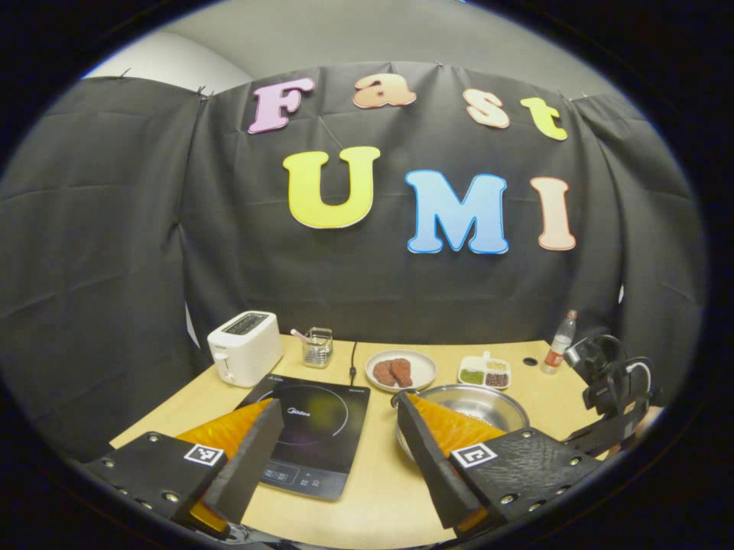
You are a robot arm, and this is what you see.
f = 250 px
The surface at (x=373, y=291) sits 92.0 centimeters from the camera.
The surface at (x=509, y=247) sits 83.6 centimeters from the camera.
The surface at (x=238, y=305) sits 97.2 centimeters from the camera.
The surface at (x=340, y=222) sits 86.4 centimeters from the camera.
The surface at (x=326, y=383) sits 58.8 centimeters from the camera.
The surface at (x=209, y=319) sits 98.8 centimeters from the camera.
